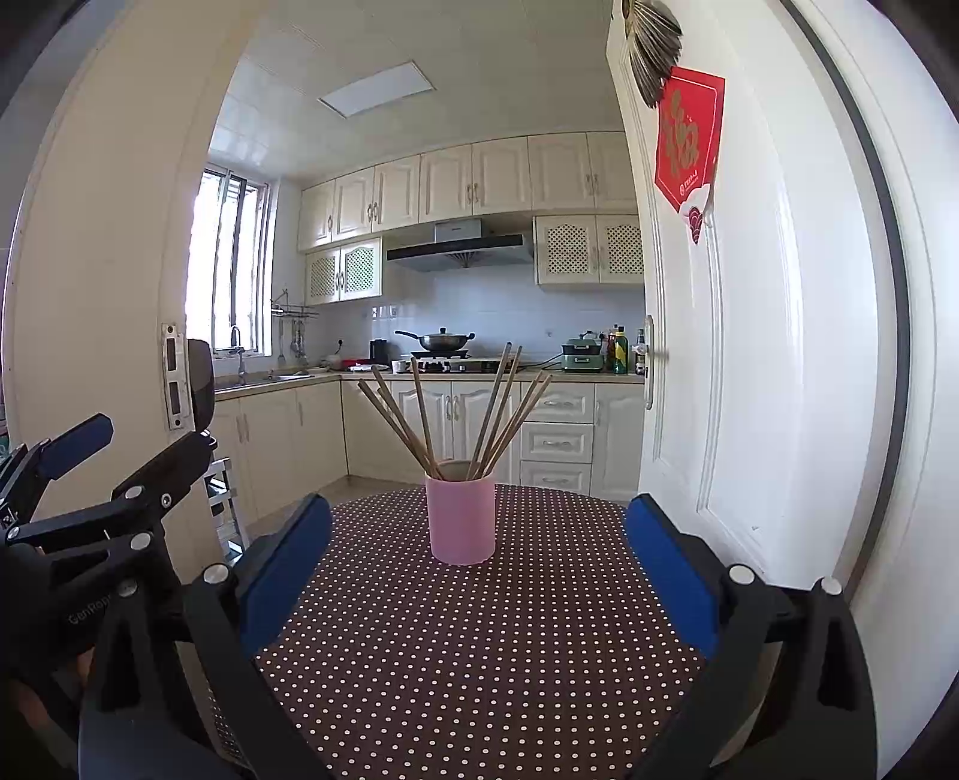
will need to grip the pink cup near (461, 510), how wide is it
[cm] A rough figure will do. 8cm
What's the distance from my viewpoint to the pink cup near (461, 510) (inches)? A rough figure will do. 15in
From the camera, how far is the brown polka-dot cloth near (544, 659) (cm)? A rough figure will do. 24cm
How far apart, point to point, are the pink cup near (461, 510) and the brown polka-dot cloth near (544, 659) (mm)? 186mm
